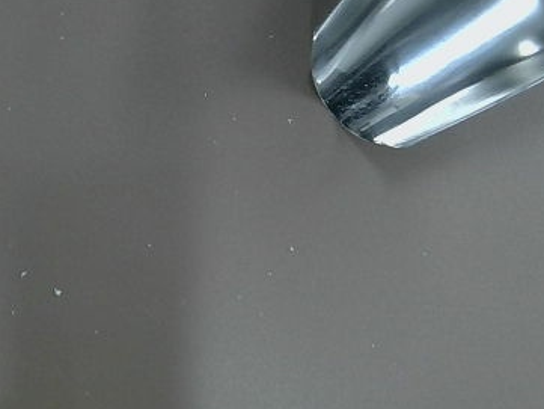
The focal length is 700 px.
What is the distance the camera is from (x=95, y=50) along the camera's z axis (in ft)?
1.120

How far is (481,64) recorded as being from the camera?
0.319 meters

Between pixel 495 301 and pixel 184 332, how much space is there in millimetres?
153

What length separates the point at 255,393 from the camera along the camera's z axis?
352 millimetres

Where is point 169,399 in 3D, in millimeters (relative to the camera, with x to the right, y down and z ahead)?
(-51, 97, 352)

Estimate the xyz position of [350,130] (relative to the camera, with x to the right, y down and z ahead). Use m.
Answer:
(0.038, -0.036, 0.339)

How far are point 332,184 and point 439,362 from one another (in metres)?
0.101

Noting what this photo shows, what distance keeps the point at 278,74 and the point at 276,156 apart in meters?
0.040

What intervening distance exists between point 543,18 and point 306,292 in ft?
0.552

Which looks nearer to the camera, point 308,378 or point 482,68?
point 482,68

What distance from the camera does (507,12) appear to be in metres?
0.318

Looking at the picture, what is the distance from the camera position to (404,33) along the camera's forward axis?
0.320 m

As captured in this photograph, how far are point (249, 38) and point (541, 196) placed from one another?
163mm

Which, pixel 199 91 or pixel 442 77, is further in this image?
pixel 199 91

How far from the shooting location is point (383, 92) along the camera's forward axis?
0.327 m

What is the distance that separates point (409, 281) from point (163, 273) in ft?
0.398

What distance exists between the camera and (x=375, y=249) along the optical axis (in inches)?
13.75

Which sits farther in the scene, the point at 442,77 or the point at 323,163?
the point at 323,163

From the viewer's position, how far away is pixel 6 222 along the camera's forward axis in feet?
1.134

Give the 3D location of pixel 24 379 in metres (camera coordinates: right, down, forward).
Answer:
(-0.124, 0.088, 0.350)

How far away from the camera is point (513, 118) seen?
1.138 ft
